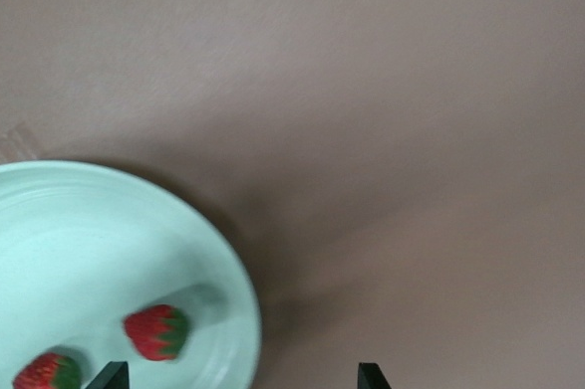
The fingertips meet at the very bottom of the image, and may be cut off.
<question>gripper pushed 7 centimeters where it points... still short of the pale mint-green plate at 63,246? Return a boolean.</question>
<answer>False</answer>
<question>Give me the fingertip distance to the strawberry at 48,384. In cm, please.</question>
<answer>Approx. 11.8 centimeters.</answer>
<question>Which way and how far, horizontally and vertically, to line the fingers up with the pale mint-green plate at 63,246 in cm?</question>
<answer>Left by 10.3 centimeters and up by 4.6 centimeters.</answer>
